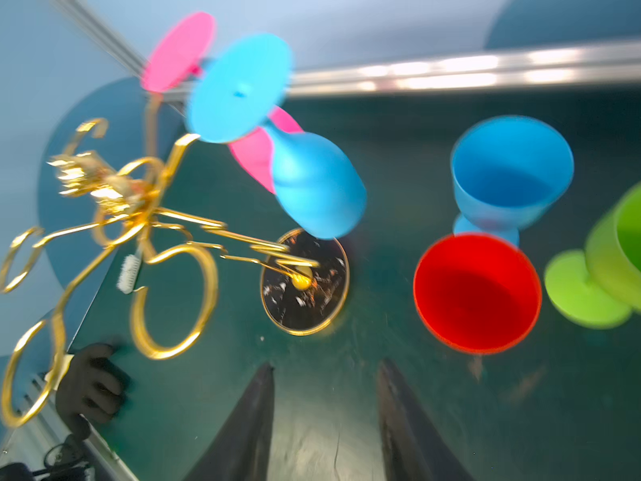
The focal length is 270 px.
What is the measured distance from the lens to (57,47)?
0.550m

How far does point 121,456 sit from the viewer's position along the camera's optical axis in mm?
497

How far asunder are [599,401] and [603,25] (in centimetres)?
39.7

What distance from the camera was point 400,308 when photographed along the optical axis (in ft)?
1.248

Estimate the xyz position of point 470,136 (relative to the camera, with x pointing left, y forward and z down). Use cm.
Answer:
(-13.7, 24.0, -9.0)

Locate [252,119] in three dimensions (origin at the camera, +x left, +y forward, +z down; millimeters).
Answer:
(38, 149, -65)

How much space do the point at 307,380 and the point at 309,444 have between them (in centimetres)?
6.9

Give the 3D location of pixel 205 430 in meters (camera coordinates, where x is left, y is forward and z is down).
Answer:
(0.180, 0.446, 0.277)

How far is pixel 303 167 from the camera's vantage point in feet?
0.709

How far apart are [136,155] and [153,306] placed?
408 mm

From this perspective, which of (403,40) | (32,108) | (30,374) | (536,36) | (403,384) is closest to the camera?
(403,384)

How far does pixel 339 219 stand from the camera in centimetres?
26.5

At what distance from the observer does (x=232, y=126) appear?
0.506 ft

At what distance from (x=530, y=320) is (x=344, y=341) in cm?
24.6

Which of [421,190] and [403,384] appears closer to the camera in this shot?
[403,384]

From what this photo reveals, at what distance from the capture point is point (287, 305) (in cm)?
42.9

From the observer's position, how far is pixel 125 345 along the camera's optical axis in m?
0.578

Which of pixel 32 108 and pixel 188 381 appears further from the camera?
pixel 32 108

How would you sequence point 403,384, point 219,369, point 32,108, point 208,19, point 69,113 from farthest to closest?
point 69,113, point 32,108, point 219,369, point 208,19, point 403,384

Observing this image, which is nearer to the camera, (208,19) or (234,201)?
(208,19)

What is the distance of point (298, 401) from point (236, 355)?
130mm

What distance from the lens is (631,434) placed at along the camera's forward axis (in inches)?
10.50

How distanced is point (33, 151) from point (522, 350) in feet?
3.033
